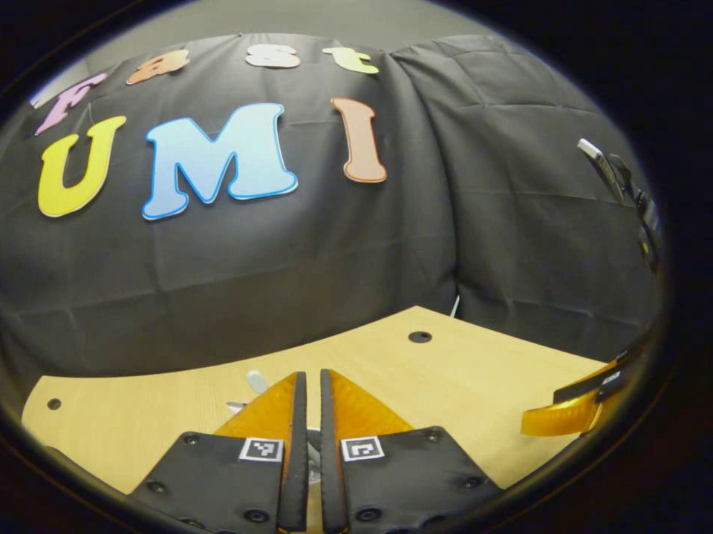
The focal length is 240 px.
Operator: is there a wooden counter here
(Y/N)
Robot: Y
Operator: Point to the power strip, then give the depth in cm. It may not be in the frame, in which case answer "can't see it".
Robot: can't see it
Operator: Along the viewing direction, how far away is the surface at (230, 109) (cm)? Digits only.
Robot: 41.0
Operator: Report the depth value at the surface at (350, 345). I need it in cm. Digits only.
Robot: 51.5
